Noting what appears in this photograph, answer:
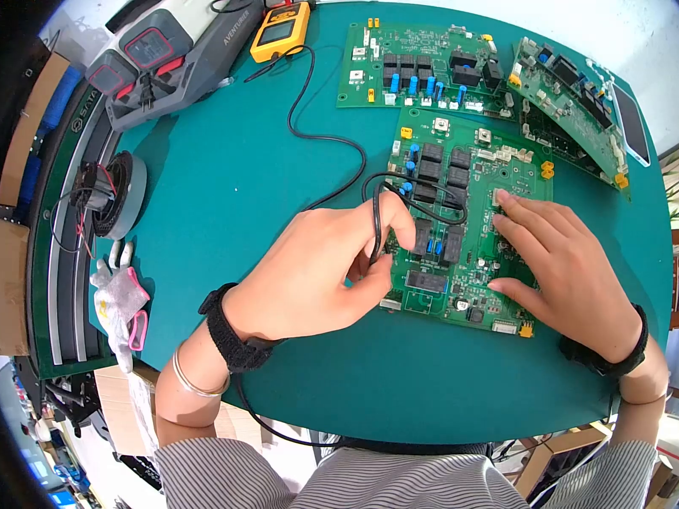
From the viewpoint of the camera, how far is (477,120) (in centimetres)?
22.2

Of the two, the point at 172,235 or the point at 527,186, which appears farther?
the point at 172,235

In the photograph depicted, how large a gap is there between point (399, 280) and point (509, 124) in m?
0.21

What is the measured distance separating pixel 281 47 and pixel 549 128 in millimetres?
342

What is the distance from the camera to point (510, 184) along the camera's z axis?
0.676ft

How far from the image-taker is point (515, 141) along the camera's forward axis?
0.21m

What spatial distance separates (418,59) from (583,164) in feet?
0.76

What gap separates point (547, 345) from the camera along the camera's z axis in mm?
176

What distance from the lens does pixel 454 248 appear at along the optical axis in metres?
0.18

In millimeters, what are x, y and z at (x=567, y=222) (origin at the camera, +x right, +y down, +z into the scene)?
(173, -26, 142)

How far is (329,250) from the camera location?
0.458 ft

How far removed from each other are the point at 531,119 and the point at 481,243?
0.17m

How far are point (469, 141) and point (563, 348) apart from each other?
0.23m

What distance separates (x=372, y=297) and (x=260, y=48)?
34.2 centimetres

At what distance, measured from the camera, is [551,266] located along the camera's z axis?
0.14 m

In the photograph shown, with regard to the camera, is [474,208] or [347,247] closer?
[347,247]

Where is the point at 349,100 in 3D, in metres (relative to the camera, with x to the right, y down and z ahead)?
(0.006, -0.167, 0.249)

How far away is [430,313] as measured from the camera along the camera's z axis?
20.3cm

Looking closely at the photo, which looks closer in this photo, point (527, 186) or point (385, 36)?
point (527, 186)

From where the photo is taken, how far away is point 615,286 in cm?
11.2

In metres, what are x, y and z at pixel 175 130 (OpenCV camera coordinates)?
(-0.251, -0.182, 0.300)

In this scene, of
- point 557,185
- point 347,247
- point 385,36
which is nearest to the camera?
point 347,247

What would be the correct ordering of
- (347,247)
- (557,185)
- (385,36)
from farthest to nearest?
(385,36) > (557,185) > (347,247)
